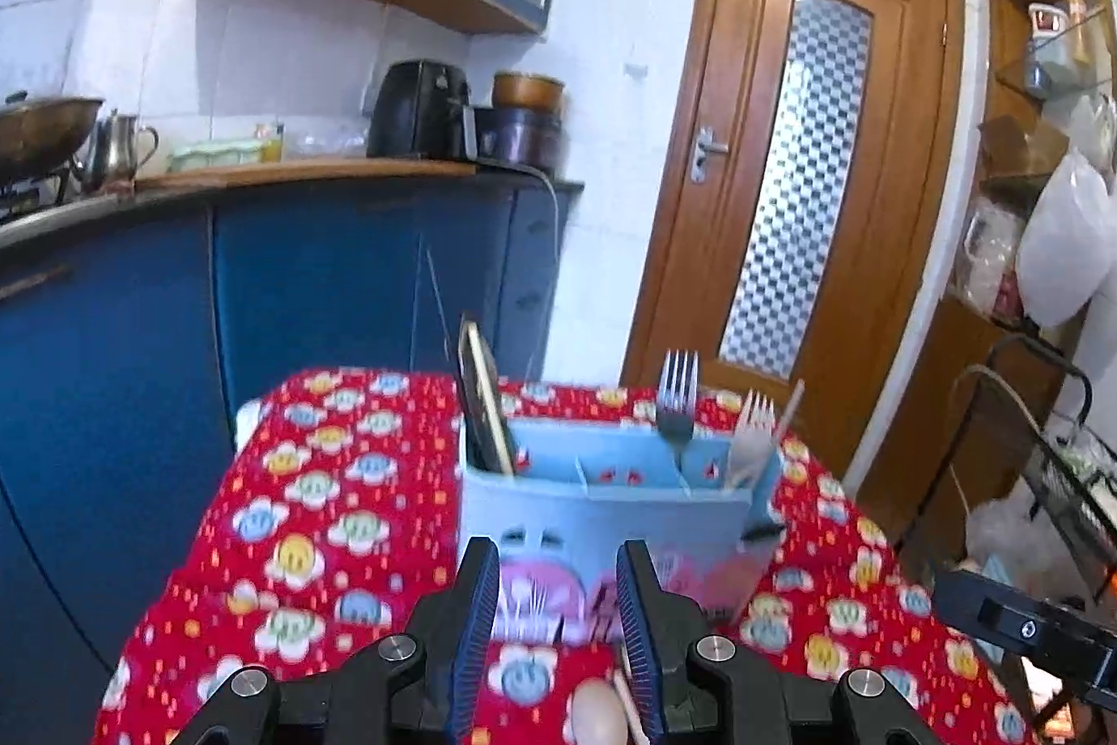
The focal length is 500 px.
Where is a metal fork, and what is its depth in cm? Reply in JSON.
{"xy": [677, 404], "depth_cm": 28.0}
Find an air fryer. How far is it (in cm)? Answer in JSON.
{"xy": [420, 112], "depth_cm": 101.2}
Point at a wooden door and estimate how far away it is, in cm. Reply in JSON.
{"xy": [800, 137], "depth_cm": 120.2}
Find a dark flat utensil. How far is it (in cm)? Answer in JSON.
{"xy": [485, 408], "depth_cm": 25.7}
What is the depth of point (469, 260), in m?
1.14
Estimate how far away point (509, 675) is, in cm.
24.4
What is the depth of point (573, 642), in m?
0.27
